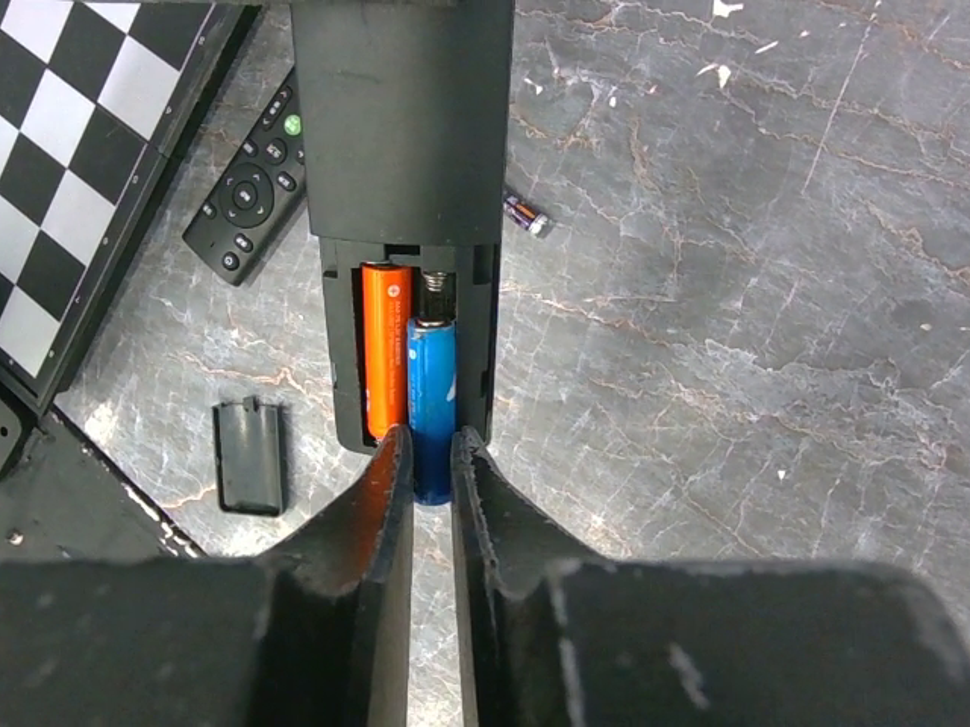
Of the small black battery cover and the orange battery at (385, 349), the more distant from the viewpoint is the small black battery cover.
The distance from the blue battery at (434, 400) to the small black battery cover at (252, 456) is 0.221 metres.
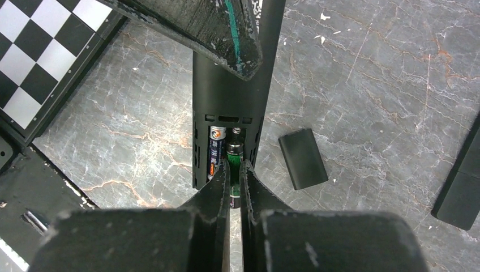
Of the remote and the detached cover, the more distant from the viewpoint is the detached cover.
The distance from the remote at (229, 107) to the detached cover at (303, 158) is 0.173 metres.
